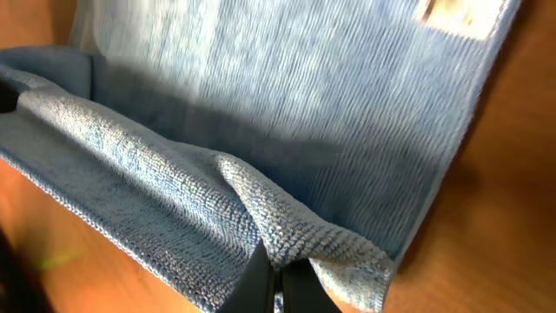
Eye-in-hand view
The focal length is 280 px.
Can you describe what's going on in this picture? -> A piece of fabric lies partly folded over on a brown surface, seen from close up. Dark gripper tips at the bottom edge are at the fabric's folded part. The background is somewhat blurry.
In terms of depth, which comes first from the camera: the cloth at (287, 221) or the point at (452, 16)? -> the cloth
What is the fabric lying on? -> The fabric is lying on a brown, wood-like surface.
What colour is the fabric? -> Greyish blue
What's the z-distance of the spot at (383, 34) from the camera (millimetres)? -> around 127 mm
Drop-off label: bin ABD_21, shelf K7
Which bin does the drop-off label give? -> ABD_21
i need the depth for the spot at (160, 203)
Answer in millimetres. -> around 149 mm
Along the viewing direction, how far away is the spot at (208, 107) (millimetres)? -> around 177 mm
